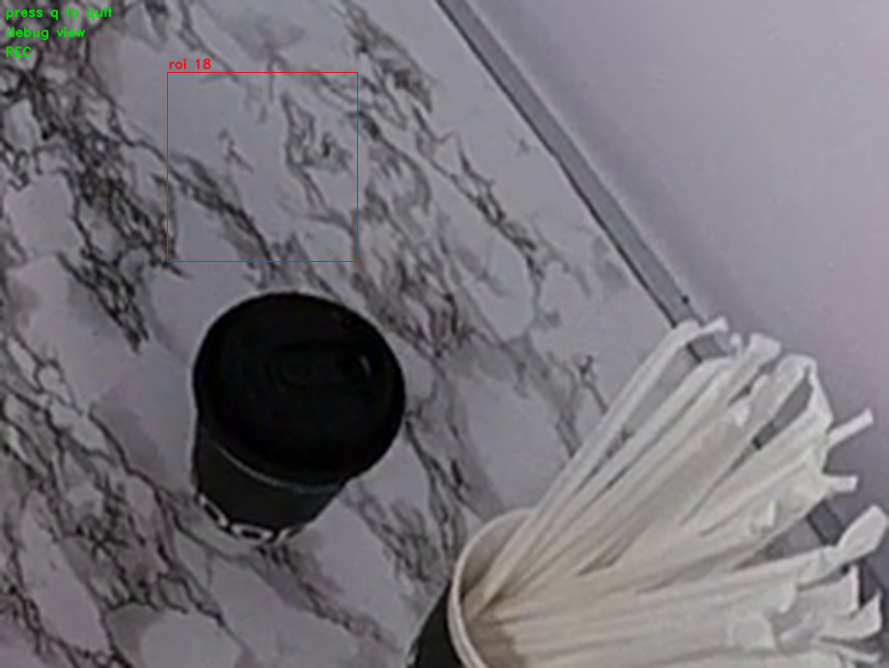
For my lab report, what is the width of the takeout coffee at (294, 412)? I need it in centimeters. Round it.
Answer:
8 cm
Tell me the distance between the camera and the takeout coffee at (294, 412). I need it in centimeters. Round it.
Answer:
44 cm
